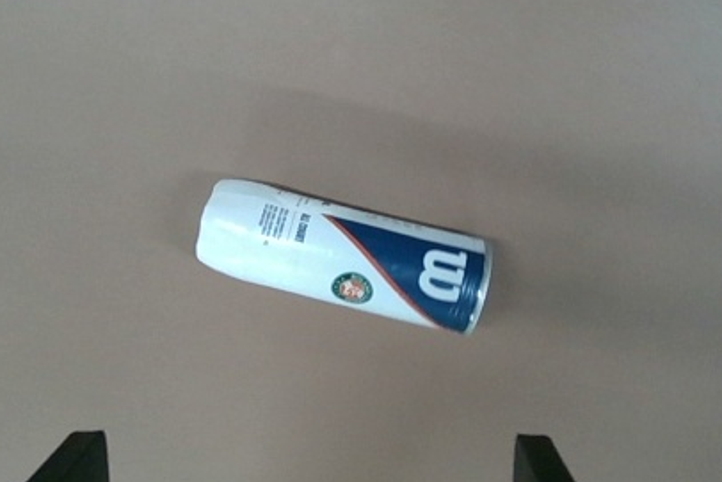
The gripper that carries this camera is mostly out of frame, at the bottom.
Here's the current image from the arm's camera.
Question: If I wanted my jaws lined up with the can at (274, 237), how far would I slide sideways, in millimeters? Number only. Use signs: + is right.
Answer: -47

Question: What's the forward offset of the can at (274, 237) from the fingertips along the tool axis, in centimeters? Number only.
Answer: 32.9

